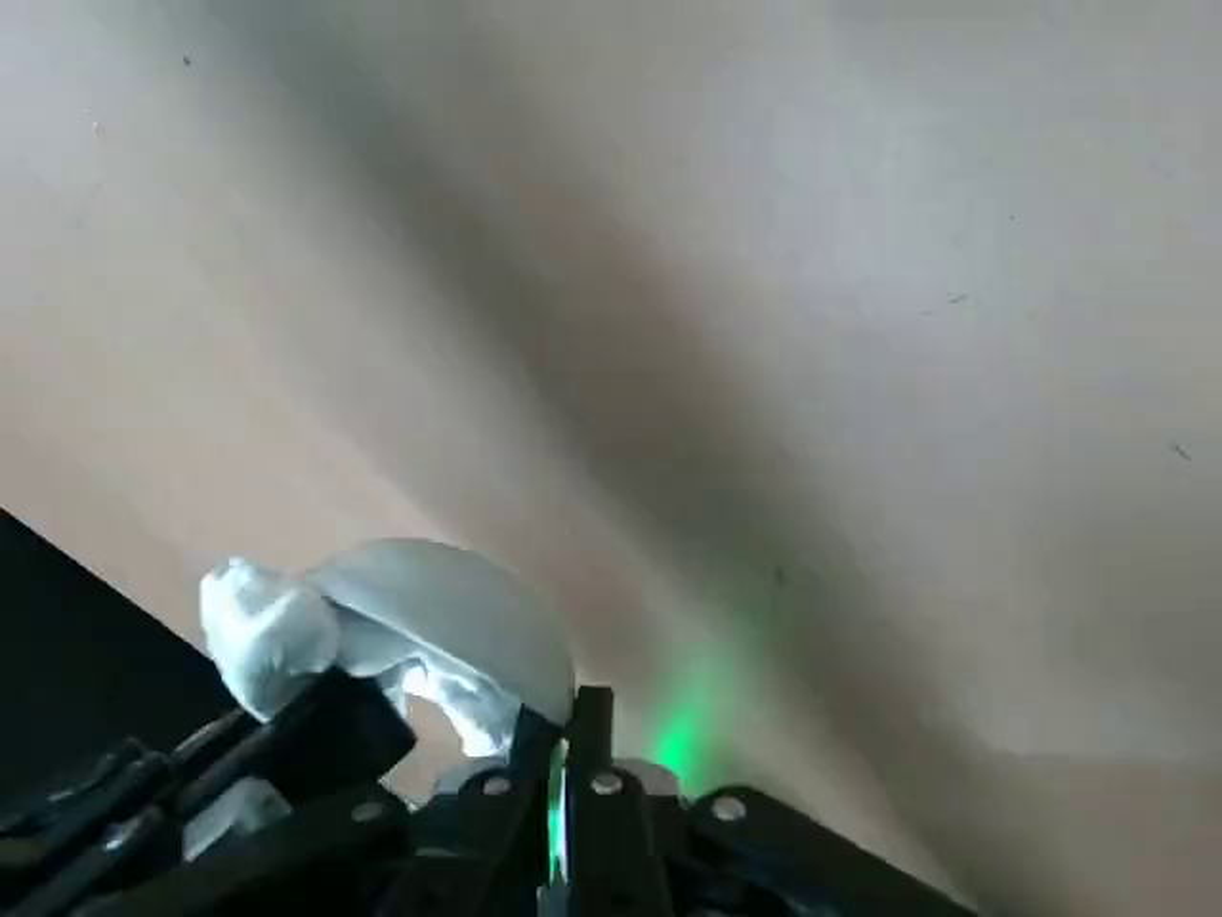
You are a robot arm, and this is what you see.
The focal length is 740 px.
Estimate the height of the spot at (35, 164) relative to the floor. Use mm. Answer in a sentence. Its height is 0 millimeters.
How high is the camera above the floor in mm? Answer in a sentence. The camera is at 258 millimeters.
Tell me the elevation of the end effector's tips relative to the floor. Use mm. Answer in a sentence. I'd estimate 197 millimeters.
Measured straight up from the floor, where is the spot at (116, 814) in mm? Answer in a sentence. It's 244 millimeters up.
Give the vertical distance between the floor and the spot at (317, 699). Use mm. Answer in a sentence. It's 212 millimeters up.
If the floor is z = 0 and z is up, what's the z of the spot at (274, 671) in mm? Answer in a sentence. Its height is 217 millimeters.
